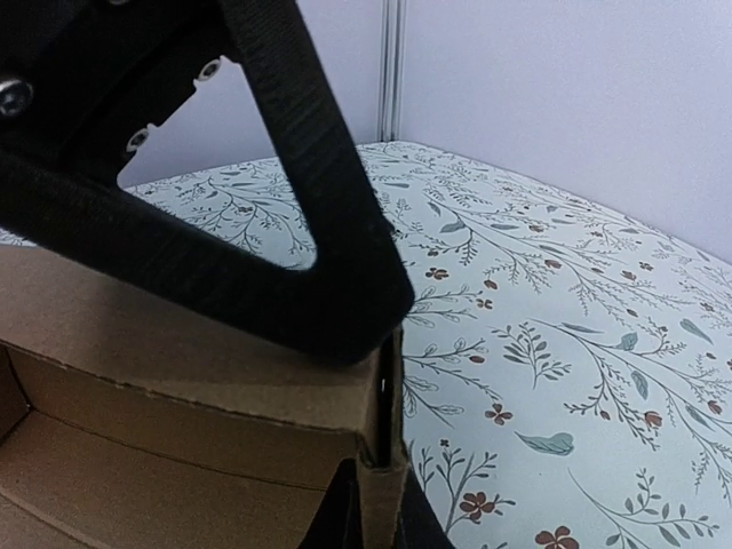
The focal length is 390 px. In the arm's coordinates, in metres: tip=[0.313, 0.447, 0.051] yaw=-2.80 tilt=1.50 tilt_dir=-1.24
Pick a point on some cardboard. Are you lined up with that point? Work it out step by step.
Cardboard: at (161, 428)
Where the gripper would land if it went straight down: (360, 536)
Gap right in the picture ≈ -0.078 m
Gap up in the picture ≈ 0.027 m
Picture right, in the arm's axes = (cos(yaw), sin(yaw)) = (cos(-2.80), sin(-2.80)) = (-0.942, -0.335)
Picture up, in the arm's axes = (-sin(yaw), cos(yaw)) = (0.335, -0.942)
Move = gap right × picture right + gap up × picture up = -0.078 × (-0.942, -0.335) + 0.027 × (0.335, -0.942) = (0.083, 0.001) m
Target = tip + move = (0.313, 0.447) + (0.083, 0.001) = (0.396, 0.448) m
Distance to move = √(0.083² + 0.001²) = 0.083 m
Lined up (within 0.02 m)? 0.083 ≥ 0.02, so no
